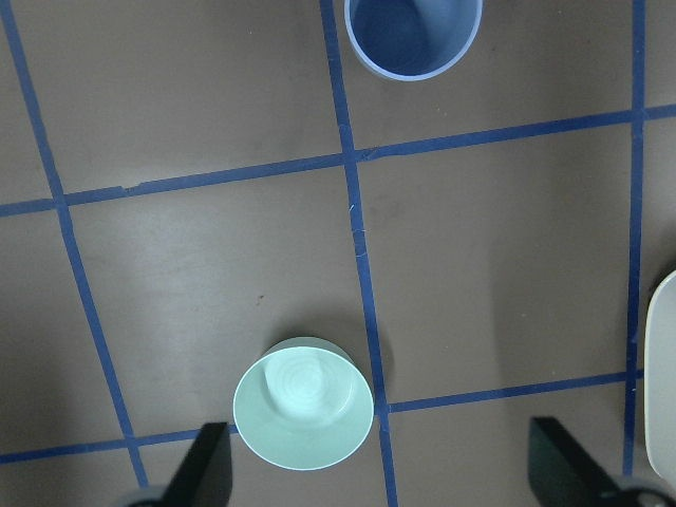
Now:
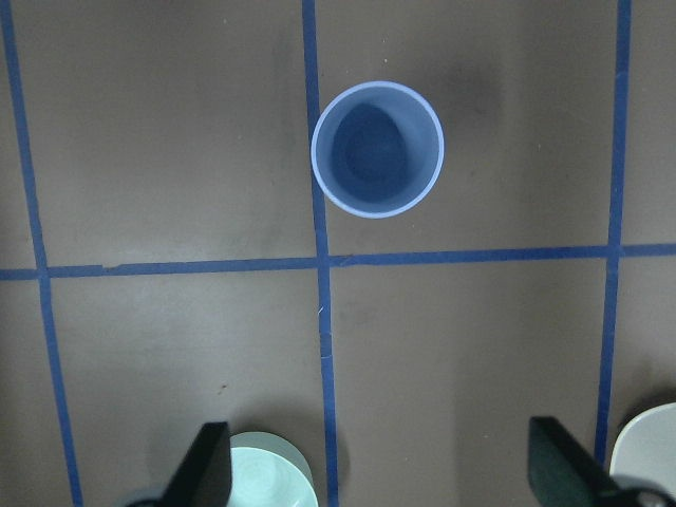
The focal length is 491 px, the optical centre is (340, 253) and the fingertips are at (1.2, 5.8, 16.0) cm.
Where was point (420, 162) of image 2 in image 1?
[447, 35]
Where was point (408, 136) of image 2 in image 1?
[429, 11]
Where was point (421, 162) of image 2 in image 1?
[449, 33]
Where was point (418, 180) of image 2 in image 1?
[446, 53]
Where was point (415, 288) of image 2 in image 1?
[445, 175]
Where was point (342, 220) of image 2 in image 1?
[366, 111]
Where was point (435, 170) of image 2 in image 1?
[470, 35]
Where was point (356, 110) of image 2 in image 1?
out of view
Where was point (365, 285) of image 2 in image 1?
[394, 177]
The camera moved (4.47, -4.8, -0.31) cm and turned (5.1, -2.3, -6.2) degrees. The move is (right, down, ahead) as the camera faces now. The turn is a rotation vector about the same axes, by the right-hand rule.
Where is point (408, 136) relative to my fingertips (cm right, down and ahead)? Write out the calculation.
In image 1: (429, 11)
Lens distortion: small
Without the rotation = (429, 11) rotated by (-5.1, 2.3, 6.2) degrees = (468, 73)
Parallax in y = 73 - 136 = -63 px
Pixels from centre = 73 - 253 = -180 px
Depth = (focal length * move down - pixels from centre * move ahead) / parallax = (491 * (-4.8) - (-180) * (-0.31)) / (-63) = (-2356.8 - 55.8) / (-63) = -2412.6 / (-63) = 38.3 cm
Right of the camera = (x - centre x) * depth / focal length = (408 - 340) * 38.3 / 491 = 5.3 cm
Down from the camera = (y - centre y) * depth / focal length = (136 - 253) * 38.3 / 491 = -9.1 cm
From the fingertips = (right, down, depth) - fingertips = (5.3, -9.1, 38.3) - (1.2, 5.8, 16.0) = (4.1, -14.9, 22.3) cm
Would the fingertips close on that exact spot? no
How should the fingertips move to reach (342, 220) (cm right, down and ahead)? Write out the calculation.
In image 1: (366, 111)
Lens distortion: small
Without the rotation = (366, 111) rotated by (-5.1, 2.3, 6.2) degrees = (398, 161)
Parallax in y = 161 - 220 = -59 px
Pixels from centre = 161 - 253 = -92 px
Depth = (focal length * move down - pixels from centre * move ahead) / parallax = (491 * (-4.8) - (-92) * (-0.31)) / (-59) = (-2356.8 - 28.52) / (-59) = -2385.32 / (-59) = 40.4 cm
Right of the camera = (x - centre x) * depth / focal length = (342 - 340) * 40.4 / 491 = 0.2 cm
Down from the camera = (y - centre y) * depth / focal length = (220 - 253) * 40.4 / 491 = -2.7 cm
From the fingertips = (right, down, depth) - fingertips = (0.2, -2.7, 40.4) - (1.2, 5.8, 16.0) = (-1.0, -8.5, 24.4) cm
Would the fingertips close on that exact spot? no
